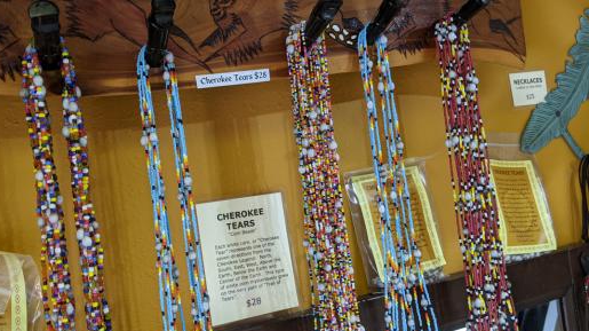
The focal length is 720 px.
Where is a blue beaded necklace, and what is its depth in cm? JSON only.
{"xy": [399, 233], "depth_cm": 80.7}
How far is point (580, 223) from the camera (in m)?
1.065
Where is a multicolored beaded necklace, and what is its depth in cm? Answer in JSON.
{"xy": [477, 209], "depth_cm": 83.4}
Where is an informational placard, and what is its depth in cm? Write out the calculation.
Position in the image: (246, 257)
Opposite edges: (239, 198), (253, 316)
Size in pixels = √((253 − 239)² + (316 − 198)²) = 119 px
Real size ≈ 13.6 cm
Distance from the camera = focal length × real size / size in pixels = 720 × 13.6 / 119 = 82.3 cm
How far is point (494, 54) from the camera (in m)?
0.903
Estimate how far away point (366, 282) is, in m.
0.892
